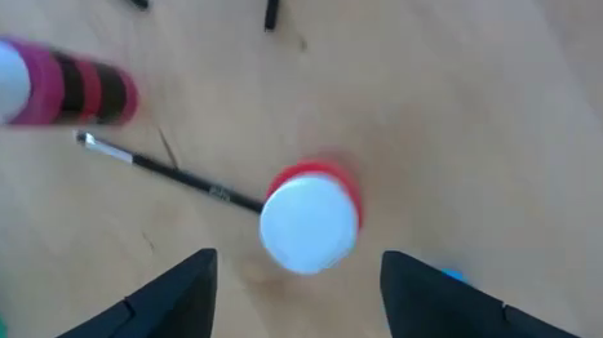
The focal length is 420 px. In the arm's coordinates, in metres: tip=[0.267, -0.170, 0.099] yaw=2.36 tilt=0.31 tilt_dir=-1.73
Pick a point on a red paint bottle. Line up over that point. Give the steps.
Red paint bottle: at (310, 218)
Where the gripper would land: (300, 260)
Offset right in the image ≈ 0.002 m
Offset up in the image ≈ 0.012 m
Image right, in the arm's axes = (cos(yaw), sin(yaw)) = (cos(2.36), sin(2.36)) = (-0.710, 0.704)
Image up, in the arm's axes = (-sin(yaw), cos(yaw)) = (-0.704, -0.710)
Move = offset right × image right + offset up × image up = 0.002 × (-0.710, 0.704) + 0.012 × (-0.704, -0.710) = (-0.010, -0.007) m
Target = tip + move = (0.267, -0.170) + (-0.010, -0.007) = (0.257, -0.177) m
Distance to move = √((-0.010)² + (-0.007)²) = 0.012 m
Lined up to begin with (within 0.02 m)? 0.012 < 0.02, so yes
